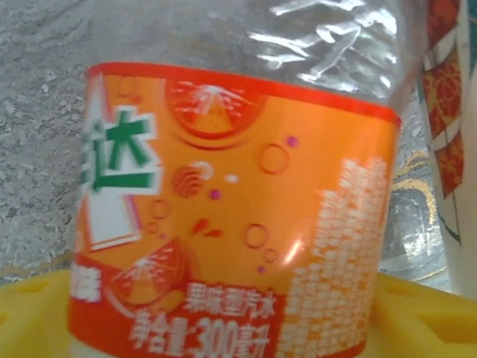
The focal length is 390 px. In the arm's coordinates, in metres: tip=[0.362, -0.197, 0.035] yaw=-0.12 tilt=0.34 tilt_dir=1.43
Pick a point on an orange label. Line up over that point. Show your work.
Orange label: pixel (236, 189)
Spot straight below the gripper: (212, 263)
Offset right in the picture ≈ 0.003 m
Offset up in the picture ≈ 0.034 m
Picture right, in the arm's axes = (cos(yaw), sin(yaw)) = (cos(-0.12), sin(-0.12)) = (0.993, -0.120)
Picture up, in the arm's axes = (-sin(yaw), cos(yaw)) = (0.120, 0.993)
Move = offset right · picture right + offset up · picture up = 0.003 · (0.993, -0.120) + 0.034 · (0.120, 0.993) = (0.007, 0.033) m
New position = tip + move = (0.362, -0.197) + (0.007, 0.033) = (0.369, -0.164) m
Length of the move = √(0.007² + 0.033²) = 0.034 m
Lined up to begin with (within 0.02 m)? 0.034 ≥ 0.02, so no
